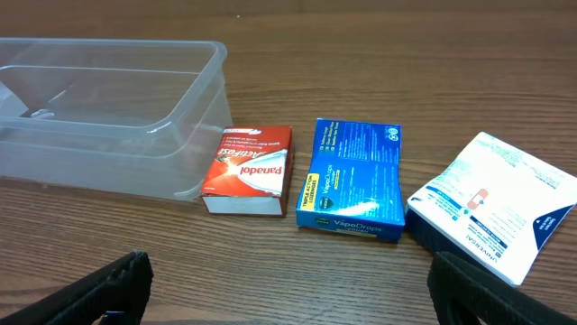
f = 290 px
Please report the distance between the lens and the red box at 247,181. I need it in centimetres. 24.6 centimetres
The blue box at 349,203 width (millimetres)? 73 millimetres
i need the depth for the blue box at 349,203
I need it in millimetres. 225 millimetres
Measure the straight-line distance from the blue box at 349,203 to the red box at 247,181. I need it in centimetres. 8.5 centimetres
